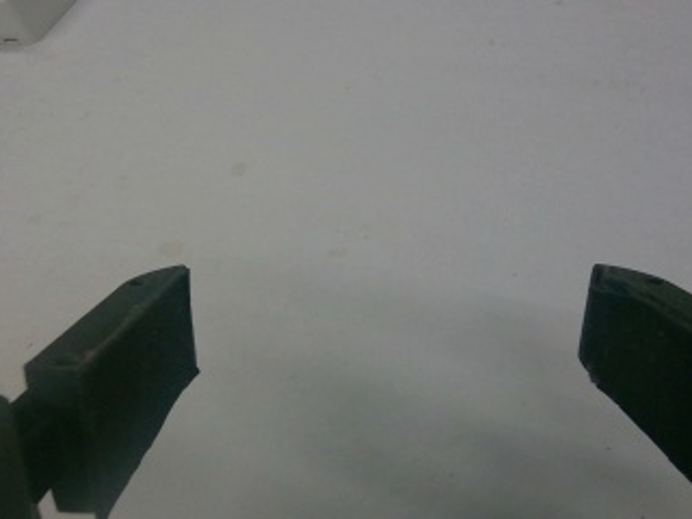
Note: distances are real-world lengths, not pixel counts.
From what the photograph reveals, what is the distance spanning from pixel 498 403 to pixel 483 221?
0.063 m

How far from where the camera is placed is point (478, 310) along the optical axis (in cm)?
14.0

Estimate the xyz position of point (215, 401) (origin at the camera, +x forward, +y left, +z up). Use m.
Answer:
(0.130, 0.036, -0.039)

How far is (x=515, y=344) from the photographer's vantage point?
0.133 m

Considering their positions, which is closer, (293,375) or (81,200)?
(293,375)

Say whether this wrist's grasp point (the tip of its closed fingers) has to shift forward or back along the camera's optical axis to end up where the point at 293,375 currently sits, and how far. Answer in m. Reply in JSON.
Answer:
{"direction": "forward", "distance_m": 0.021}

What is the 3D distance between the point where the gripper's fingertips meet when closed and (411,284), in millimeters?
38

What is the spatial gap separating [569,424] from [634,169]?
0.102 meters

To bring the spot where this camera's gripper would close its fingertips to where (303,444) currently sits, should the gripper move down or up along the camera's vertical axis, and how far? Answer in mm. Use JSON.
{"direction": "down", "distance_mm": 41}

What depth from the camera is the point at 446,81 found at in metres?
0.212

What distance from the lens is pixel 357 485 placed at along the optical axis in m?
0.114

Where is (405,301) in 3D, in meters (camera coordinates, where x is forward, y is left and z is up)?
(0.145, -0.018, -0.013)

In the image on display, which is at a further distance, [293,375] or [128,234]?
[128,234]

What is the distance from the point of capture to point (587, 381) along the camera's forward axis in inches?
4.92

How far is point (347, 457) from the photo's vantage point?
0.119 metres

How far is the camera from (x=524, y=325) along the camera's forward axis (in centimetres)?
13.6

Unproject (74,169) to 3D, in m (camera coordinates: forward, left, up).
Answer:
(0.198, 0.115, 0.038)

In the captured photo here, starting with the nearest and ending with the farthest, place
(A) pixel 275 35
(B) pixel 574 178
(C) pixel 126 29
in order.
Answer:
1. (B) pixel 574 178
2. (A) pixel 275 35
3. (C) pixel 126 29

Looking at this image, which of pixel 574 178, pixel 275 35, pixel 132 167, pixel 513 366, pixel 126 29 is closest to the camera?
pixel 513 366

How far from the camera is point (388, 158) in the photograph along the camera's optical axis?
184 millimetres

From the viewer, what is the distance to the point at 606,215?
15.8cm

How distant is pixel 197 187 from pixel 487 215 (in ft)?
0.360

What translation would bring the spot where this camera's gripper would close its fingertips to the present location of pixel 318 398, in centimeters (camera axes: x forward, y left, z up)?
(1.6, 1.5, -3.2)

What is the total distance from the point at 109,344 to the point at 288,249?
98 millimetres

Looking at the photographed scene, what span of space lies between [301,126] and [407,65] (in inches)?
2.47

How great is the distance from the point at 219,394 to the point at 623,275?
104 millimetres

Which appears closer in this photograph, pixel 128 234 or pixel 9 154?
pixel 128 234
